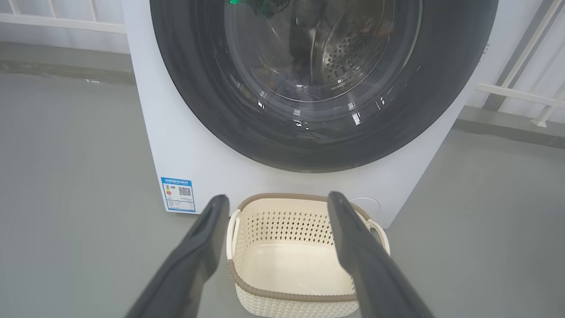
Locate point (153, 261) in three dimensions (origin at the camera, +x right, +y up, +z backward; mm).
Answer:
(-266, -212, -510)

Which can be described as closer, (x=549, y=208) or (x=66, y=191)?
(x=66, y=191)

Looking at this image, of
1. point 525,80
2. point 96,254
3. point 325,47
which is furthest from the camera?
point 525,80

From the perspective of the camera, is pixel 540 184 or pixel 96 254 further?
pixel 540 184

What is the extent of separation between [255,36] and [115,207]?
532mm

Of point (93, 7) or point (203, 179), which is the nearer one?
point (203, 179)

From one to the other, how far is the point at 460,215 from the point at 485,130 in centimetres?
79.8

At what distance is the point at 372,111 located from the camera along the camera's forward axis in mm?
411

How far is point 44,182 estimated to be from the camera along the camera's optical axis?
634 mm

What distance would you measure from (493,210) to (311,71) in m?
0.783

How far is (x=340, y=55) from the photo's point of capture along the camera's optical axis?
38.8cm

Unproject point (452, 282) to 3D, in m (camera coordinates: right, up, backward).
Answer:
(0.382, -0.280, -0.547)

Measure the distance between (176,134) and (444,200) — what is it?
80.0 cm

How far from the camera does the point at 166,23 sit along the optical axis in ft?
1.010

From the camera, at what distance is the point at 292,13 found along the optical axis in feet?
1.164

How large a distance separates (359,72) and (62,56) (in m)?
1.321

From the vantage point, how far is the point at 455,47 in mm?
333

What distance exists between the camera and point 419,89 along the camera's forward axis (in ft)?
1.223

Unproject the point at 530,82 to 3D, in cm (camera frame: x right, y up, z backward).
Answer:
(131.4, 40.4, -123.9)

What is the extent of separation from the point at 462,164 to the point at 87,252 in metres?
1.230

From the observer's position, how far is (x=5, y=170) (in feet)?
2.112

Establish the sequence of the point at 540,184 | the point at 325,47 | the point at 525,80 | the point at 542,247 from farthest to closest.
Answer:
the point at 525,80, the point at 540,184, the point at 542,247, the point at 325,47

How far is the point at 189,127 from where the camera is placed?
0.448 meters
